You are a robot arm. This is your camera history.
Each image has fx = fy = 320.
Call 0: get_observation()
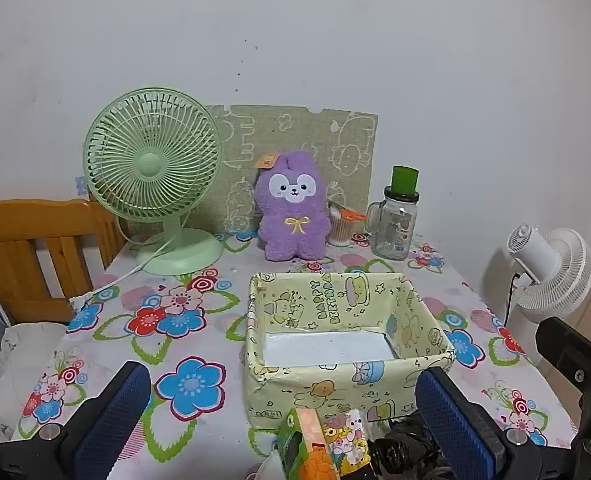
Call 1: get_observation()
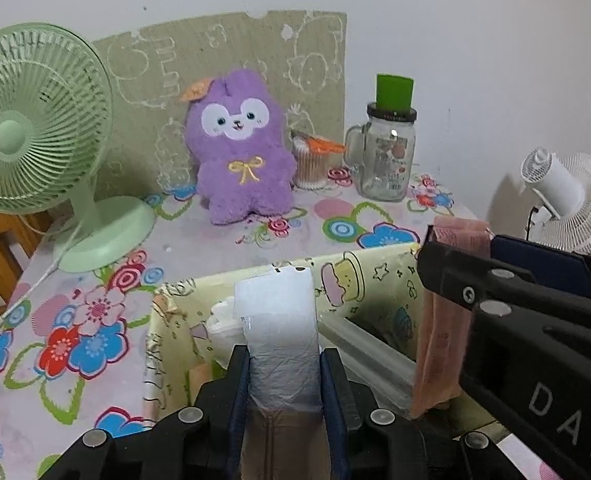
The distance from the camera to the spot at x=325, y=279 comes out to 22.2 cm.
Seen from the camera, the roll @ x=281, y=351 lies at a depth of 10.7 cm.
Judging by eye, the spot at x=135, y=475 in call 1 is 5.4 cm from the camera.
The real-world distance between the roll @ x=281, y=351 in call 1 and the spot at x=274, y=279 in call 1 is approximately 3.2 cm.
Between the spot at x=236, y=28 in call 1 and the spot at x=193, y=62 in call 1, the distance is 8.2 cm.
